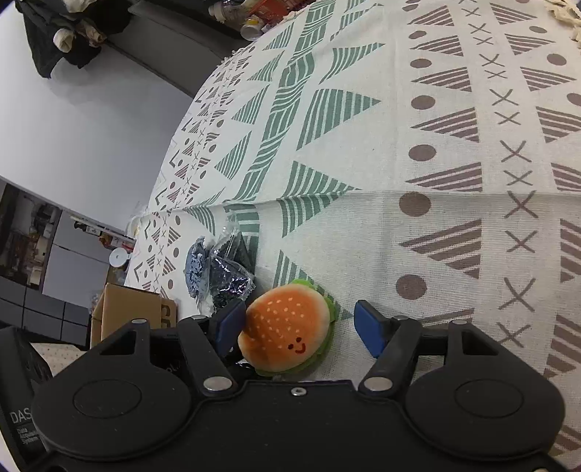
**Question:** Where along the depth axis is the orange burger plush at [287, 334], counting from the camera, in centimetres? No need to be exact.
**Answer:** 14

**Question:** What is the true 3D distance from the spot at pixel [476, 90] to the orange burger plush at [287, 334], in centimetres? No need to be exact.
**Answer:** 20

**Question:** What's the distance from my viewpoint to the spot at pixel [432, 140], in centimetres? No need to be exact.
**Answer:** 15

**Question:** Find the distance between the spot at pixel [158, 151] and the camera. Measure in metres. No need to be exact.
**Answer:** 1.33

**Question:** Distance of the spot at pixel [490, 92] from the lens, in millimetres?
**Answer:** 125

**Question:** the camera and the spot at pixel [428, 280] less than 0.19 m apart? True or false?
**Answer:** true

